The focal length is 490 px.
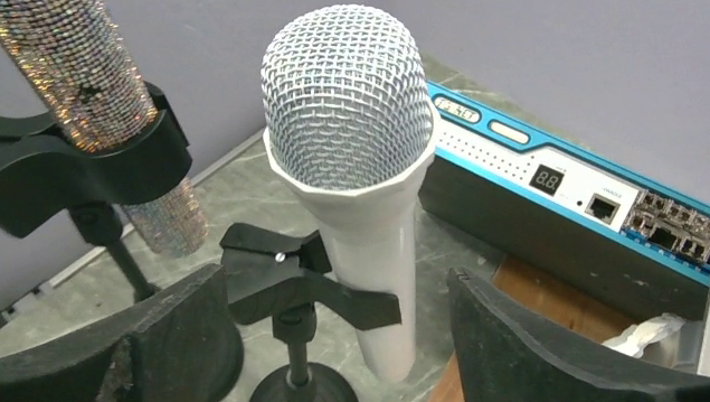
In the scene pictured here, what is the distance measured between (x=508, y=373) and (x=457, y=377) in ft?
1.368

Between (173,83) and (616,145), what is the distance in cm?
58.6

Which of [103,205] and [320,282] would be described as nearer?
[320,282]

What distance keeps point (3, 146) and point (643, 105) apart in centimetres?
67.4

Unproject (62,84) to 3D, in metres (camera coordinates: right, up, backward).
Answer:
(-0.112, 0.044, -0.184)

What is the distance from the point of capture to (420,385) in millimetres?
482

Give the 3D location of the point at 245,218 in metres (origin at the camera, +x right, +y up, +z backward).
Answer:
(-0.133, -0.022, -0.587)

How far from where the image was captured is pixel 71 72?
0.182 metres

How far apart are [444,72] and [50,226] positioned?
0.585 metres

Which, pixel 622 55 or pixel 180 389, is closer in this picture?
pixel 180 389

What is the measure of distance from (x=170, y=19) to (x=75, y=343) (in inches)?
18.90

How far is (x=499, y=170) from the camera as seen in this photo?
307 mm

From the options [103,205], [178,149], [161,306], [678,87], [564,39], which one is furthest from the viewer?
[564,39]

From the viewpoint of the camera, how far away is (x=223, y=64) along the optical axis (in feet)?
1.922

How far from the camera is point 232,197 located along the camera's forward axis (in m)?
0.603

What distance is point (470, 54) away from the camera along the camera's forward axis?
2.468ft

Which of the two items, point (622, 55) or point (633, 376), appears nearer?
point (633, 376)

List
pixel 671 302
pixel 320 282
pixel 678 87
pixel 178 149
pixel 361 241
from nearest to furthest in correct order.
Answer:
pixel 361 241, pixel 320 282, pixel 178 149, pixel 671 302, pixel 678 87

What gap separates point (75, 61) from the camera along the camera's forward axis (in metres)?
0.179

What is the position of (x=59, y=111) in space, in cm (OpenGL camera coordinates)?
(-12.0, 3.6, -19.7)

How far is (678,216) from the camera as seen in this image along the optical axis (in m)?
0.275

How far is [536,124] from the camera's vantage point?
72.1 cm

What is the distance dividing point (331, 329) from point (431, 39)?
502 mm
